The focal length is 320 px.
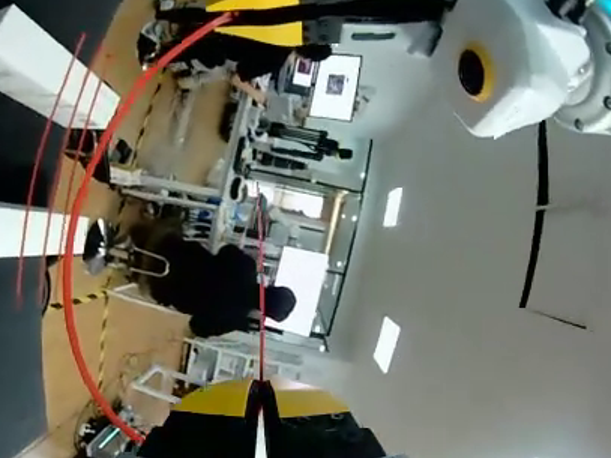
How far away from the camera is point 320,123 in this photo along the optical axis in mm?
5850

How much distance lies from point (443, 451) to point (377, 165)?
5.309 m

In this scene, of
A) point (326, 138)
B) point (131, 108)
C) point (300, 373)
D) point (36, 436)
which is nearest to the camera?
point (36, 436)

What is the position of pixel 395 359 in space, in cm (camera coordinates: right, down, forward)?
(104.7, 143.6, 324.1)

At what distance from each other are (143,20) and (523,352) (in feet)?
10.068

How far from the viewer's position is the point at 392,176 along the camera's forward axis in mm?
5395

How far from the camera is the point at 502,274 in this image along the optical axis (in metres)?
1.866

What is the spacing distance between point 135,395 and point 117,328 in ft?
3.562

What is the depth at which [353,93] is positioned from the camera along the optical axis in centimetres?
231.6

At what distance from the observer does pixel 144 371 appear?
2.779 meters

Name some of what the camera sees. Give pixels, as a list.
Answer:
- tape (68,281)

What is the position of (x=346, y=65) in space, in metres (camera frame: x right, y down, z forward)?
(0.365, -1.329, 2.330)

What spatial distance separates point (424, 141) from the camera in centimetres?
405.2

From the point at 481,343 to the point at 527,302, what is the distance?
20.27 inches

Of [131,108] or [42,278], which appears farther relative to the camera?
[131,108]

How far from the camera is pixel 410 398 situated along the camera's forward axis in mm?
2563

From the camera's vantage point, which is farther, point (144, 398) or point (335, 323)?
point (335, 323)

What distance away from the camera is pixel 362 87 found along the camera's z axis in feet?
13.885
